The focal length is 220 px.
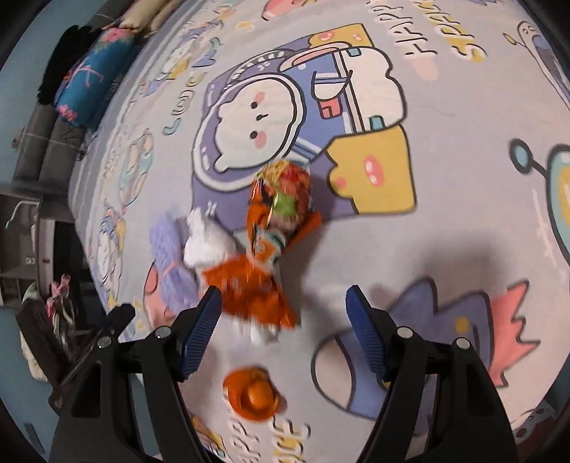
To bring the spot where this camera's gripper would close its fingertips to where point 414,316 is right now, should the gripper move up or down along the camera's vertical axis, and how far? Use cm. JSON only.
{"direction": "down", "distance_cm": 2.7}

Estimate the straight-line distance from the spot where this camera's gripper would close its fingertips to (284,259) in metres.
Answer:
0.061

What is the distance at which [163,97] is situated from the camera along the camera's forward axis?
35.9 cm

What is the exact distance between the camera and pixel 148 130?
366mm

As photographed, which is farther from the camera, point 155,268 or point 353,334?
point 155,268

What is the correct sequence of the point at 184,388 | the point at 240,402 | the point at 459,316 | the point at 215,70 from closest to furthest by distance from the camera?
the point at 459,316, the point at 240,402, the point at 184,388, the point at 215,70

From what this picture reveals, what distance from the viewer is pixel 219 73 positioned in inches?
10.67

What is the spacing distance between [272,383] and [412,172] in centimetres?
22.7

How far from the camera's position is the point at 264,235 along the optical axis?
145 mm

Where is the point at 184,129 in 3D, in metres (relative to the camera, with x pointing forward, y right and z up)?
(0.291, -0.157, 0.160)

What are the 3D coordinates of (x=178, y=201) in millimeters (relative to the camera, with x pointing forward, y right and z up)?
(273, -146, 41)

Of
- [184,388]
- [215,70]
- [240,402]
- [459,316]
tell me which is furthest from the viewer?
[215,70]

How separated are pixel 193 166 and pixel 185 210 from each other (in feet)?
0.196

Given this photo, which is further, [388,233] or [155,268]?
[155,268]

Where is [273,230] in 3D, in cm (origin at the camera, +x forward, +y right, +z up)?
(14.3, -0.7, 0.1)

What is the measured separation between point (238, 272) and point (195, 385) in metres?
0.217

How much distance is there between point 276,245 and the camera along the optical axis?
0.476 feet

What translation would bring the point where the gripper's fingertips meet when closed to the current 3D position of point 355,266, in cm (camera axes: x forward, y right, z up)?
(3.1, 5.3, 1.0)

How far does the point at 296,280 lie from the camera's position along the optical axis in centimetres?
18.2

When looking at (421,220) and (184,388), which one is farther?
(184,388)

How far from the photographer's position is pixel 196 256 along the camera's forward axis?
215mm

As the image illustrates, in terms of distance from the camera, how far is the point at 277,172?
0.152 meters

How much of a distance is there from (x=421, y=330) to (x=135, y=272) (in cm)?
41.7

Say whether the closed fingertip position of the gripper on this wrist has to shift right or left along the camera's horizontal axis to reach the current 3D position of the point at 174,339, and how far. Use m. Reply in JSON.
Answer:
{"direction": "left", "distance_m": 0.045}

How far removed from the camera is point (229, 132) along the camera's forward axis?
23.8 centimetres

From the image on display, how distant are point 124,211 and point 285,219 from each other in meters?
0.413

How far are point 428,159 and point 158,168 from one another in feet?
1.230
